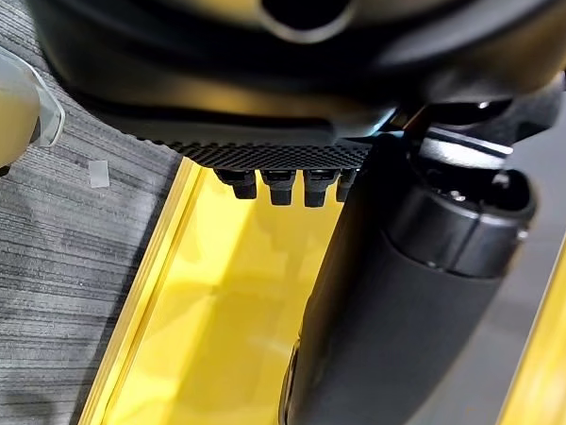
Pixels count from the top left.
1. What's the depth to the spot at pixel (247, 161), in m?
It's roughly 0.084 m from the lens.
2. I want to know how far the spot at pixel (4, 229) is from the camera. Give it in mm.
I'd say 422 mm.
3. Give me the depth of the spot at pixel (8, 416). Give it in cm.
Somewhere near 45.2 cm.
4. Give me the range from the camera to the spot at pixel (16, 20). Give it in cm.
41.0 cm, roughly.
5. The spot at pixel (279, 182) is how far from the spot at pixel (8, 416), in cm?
Somewhere around 63.5 cm.
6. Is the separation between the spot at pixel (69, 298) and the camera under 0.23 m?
no
